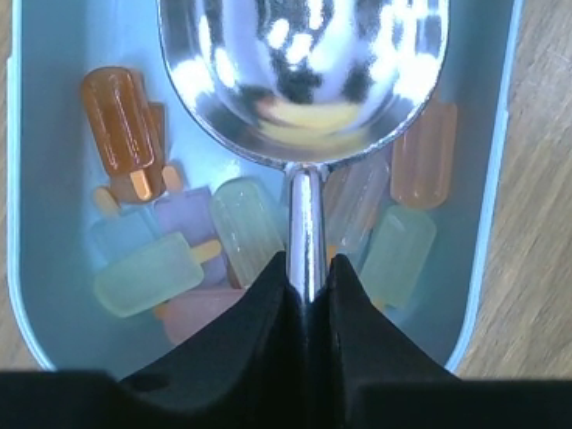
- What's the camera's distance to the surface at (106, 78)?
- 6.1 in
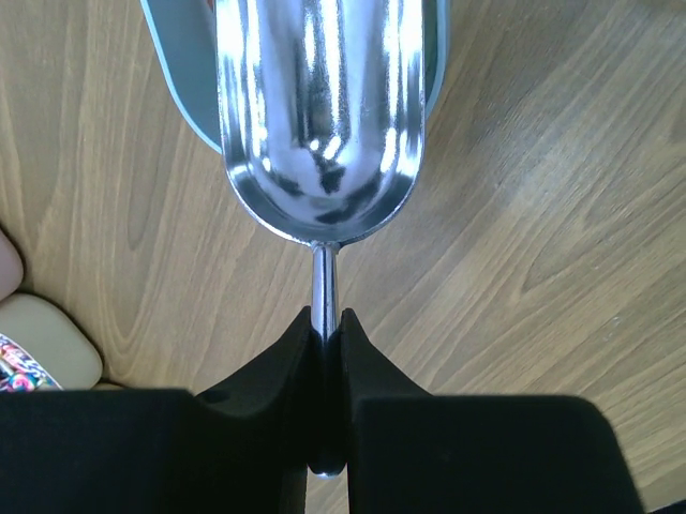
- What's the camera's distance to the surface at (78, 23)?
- 7.8 in
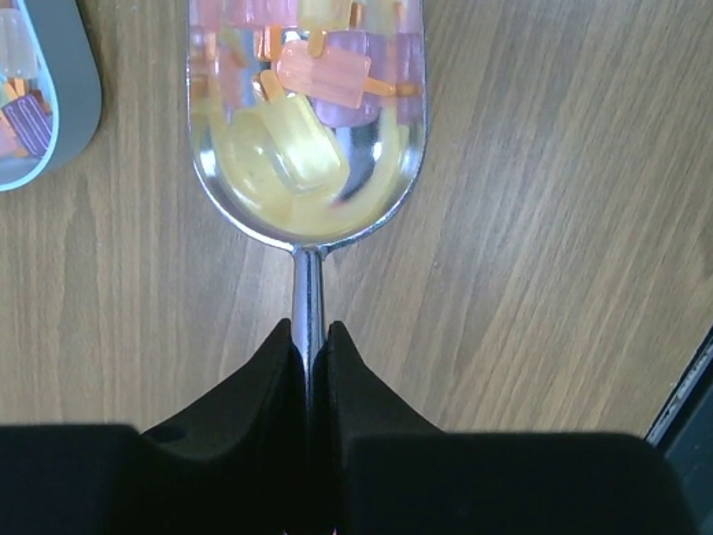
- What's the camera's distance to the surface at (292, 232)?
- 5.1 in
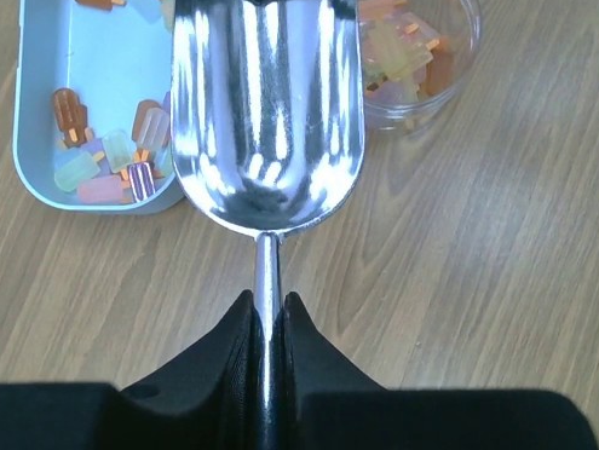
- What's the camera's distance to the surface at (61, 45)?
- 12.1 in
